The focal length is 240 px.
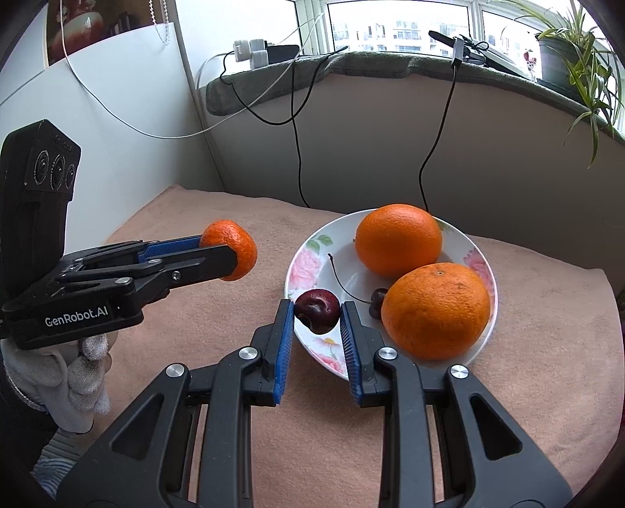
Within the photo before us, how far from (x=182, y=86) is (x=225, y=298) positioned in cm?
49.2

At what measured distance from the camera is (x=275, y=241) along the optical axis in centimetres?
27.8

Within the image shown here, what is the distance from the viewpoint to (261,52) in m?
0.341

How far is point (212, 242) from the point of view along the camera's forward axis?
0.138m

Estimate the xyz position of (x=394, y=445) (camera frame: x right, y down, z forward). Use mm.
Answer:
(19, 48, 41)

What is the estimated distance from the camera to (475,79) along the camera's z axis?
0.210 meters

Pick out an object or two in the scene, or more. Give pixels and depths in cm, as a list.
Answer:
- stemmed cherry (376, 302): 17.9 cm
- floral plate (301, 270): 20.7 cm
- dark cherry (317, 311): 11.3 cm

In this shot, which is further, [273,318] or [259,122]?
[259,122]

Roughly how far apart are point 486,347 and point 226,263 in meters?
0.207

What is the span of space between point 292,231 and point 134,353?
9.28 inches

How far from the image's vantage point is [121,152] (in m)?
0.322

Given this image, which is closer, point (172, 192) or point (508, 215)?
point (508, 215)

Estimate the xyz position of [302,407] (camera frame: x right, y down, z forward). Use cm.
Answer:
(-0.9, 11.6, 14.6)

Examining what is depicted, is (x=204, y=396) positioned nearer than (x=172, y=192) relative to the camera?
Yes

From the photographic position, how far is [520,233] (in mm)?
317

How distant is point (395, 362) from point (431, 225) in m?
0.136

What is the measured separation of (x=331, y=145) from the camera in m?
0.383

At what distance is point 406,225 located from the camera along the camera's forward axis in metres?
0.175
